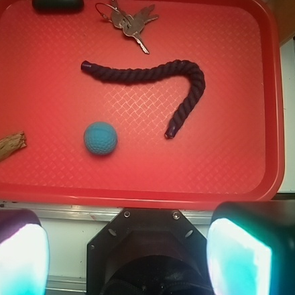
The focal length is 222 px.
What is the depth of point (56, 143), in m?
0.30
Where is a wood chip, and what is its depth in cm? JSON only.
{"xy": [3, 148], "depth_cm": 29.4}
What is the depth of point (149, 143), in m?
0.30
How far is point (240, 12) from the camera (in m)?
0.32
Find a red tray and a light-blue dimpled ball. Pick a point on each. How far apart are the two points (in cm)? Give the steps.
Red tray: at (253, 111), depth ≈ 30.2 cm
Light-blue dimpled ball: at (100, 139), depth ≈ 27.7 cm
Offset in the image plane ≈ 21.4 cm
Depth offset = 30.2 - 27.7 = 2.5 cm
Straight-line distance = √(offset in the image plane² + depth offset²) = √(21.4² + 2.5²) = 21.5 cm
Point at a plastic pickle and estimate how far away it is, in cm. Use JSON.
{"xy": [57, 3], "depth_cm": 30.8}
